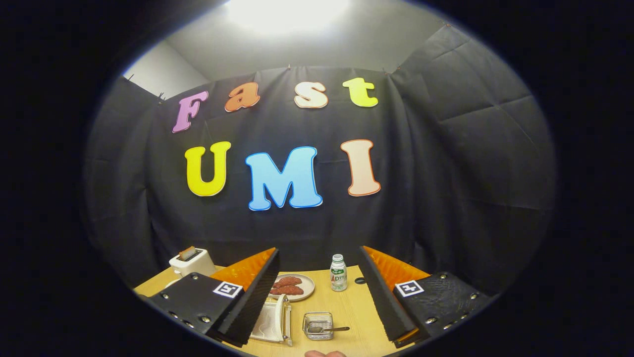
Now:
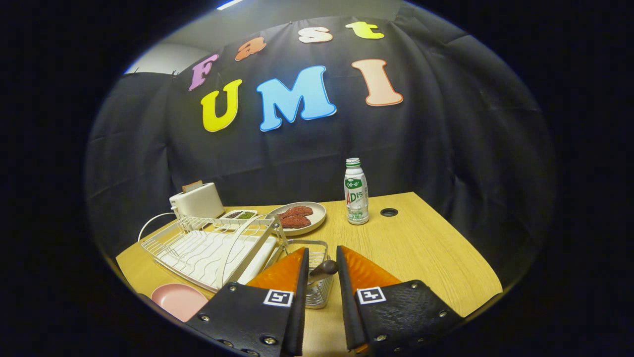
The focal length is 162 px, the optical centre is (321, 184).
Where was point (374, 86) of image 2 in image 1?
[357, 173]
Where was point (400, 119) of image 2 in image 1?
[375, 206]
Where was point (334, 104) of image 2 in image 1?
[321, 195]
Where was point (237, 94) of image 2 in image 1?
[226, 161]
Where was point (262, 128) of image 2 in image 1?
[251, 206]
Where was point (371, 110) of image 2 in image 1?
[352, 199]
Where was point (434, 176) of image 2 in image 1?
[398, 246]
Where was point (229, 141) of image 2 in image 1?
[216, 209]
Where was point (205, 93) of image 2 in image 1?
[190, 145]
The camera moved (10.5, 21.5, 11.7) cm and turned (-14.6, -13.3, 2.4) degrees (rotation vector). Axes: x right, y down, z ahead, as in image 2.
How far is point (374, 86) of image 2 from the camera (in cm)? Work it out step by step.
Match in image 1: (357, 173)
Lens distortion: too large to triangulate
Estimated depth ≈ 51.8 cm
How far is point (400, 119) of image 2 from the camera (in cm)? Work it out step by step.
Match in image 1: (375, 206)
Lens distortion: too large to triangulate
Estimated depth ≈ 53.8 cm
